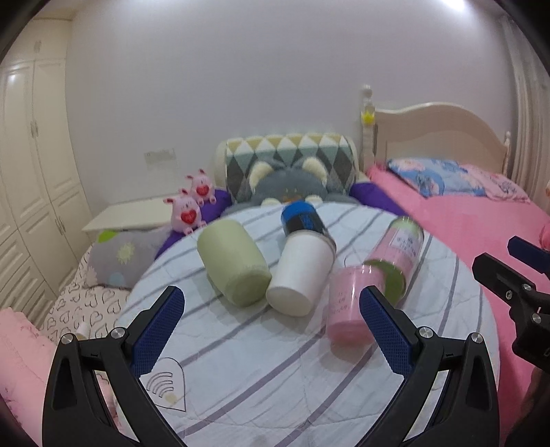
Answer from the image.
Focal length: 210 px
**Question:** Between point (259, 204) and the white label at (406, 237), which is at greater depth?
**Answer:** point (259, 204)

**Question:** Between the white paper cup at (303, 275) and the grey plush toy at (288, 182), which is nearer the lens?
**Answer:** white paper cup

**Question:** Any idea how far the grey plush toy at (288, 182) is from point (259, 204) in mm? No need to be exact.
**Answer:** 159

